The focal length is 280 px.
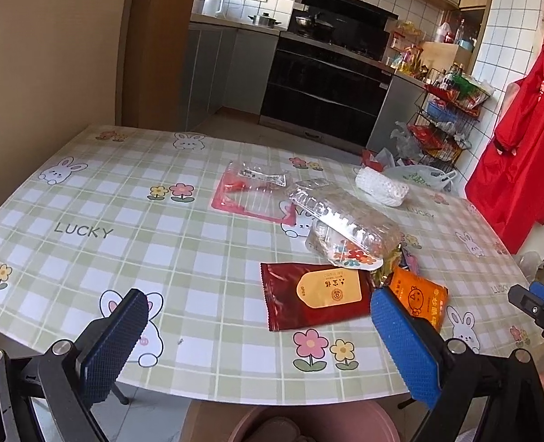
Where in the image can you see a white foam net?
[383, 185]

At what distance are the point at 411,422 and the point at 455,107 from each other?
1.612 meters

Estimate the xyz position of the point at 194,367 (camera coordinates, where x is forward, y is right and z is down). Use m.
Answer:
(0.237, -0.074, 0.145)

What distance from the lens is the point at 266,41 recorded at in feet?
5.740

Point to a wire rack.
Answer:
(443, 127)

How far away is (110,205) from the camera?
1.230ft

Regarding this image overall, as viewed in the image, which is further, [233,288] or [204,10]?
[204,10]

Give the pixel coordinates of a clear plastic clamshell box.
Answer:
(349, 226)

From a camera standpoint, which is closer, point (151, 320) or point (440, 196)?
point (151, 320)

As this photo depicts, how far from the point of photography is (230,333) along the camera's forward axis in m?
0.279

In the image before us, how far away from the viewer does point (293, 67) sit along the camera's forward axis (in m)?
1.866

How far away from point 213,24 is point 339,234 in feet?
4.677

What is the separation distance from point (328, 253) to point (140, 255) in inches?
9.52

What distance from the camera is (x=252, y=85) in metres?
1.982

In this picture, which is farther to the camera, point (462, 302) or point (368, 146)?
point (368, 146)

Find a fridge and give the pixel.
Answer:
[35,69]

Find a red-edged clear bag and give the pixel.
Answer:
(255,189)

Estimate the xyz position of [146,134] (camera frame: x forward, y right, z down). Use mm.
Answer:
(583, -296, -203)

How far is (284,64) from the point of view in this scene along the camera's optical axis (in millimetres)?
1855

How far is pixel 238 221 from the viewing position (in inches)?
16.77

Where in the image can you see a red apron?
(529, 127)

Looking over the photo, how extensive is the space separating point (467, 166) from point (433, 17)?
5.503 ft

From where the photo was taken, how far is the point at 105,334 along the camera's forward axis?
72 millimetres
